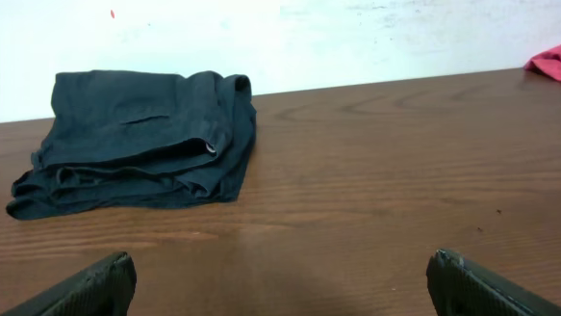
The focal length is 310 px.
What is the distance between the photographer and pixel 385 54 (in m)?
0.60

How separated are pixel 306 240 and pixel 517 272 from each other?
183 millimetres

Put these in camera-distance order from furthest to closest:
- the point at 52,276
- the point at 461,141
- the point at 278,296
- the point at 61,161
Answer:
the point at 461,141 > the point at 61,161 > the point at 52,276 > the point at 278,296

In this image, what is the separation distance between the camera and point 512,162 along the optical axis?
388mm

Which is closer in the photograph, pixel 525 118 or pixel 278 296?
pixel 278 296

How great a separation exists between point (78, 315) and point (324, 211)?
28.7cm

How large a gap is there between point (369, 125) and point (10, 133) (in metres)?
0.62

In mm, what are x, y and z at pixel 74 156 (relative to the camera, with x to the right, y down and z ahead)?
(-230, -2, 348)

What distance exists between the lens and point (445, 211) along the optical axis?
0.33 metres

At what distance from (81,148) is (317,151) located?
29.2 cm

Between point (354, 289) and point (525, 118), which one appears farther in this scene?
point (525, 118)

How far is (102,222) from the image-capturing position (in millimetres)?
350

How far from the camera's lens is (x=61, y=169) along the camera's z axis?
1.141 feet

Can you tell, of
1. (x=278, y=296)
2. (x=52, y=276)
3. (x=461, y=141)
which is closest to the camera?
(x=278, y=296)

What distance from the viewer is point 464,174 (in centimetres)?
37.3

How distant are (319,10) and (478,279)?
0.55 meters

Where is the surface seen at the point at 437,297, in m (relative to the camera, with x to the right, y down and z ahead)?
(0.046, 0.041, 0.091)

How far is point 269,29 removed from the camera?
55.1cm

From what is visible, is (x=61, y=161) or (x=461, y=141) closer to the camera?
(x=61, y=161)

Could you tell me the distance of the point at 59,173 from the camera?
349mm

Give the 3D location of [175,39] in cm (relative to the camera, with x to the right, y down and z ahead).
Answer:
(-18.3, -20.7, 54.3)

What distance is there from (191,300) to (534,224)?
33.2cm

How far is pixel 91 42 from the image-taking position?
0.53 m
